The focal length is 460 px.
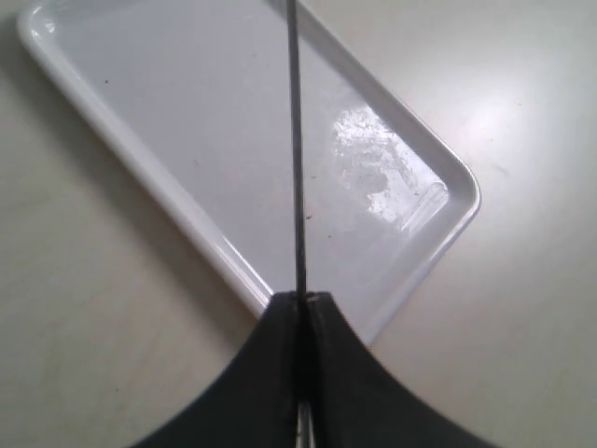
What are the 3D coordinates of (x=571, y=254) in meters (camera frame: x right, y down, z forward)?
(0.198, 0.037, 0.334)

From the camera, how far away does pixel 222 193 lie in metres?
0.243

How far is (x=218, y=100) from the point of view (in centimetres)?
27.3

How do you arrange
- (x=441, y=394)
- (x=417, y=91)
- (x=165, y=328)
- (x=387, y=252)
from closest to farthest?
(x=165, y=328) < (x=441, y=394) < (x=387, y=252) < (x=417, y=91)

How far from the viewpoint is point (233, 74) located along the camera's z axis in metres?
0.289

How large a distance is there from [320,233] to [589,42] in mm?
469

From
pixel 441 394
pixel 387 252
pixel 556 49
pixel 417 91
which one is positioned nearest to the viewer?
pixel 441 394

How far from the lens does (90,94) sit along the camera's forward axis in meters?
0.241

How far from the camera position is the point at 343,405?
6.9 centimetres

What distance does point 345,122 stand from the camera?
31.0 cm

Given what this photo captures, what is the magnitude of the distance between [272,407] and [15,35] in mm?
254

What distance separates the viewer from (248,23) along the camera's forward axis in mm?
319

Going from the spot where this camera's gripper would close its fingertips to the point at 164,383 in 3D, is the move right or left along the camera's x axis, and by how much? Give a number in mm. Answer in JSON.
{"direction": "left", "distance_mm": 56}

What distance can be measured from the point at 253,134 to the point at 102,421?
0.534ft

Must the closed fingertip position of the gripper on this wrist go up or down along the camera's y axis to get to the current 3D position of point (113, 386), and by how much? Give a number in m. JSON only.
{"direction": "down", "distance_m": 0.041}

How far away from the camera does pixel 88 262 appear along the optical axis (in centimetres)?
20.1

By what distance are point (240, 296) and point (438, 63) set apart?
28.3cm

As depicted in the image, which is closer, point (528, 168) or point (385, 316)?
point (385, 316)

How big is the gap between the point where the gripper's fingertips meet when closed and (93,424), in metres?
0.108

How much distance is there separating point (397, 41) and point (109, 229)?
28.5cm

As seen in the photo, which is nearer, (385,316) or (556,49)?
(385,316)

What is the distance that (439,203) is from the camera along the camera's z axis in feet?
1.003

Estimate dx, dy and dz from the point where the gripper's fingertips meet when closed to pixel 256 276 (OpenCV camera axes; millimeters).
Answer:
(-22, 5, 108)

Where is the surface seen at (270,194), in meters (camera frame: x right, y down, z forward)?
(-0.015, -0.005, 0.255)

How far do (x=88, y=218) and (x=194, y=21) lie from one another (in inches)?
6.13

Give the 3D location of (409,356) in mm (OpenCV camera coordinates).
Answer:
(59, 80, 242)

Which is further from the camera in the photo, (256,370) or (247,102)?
(247,102)
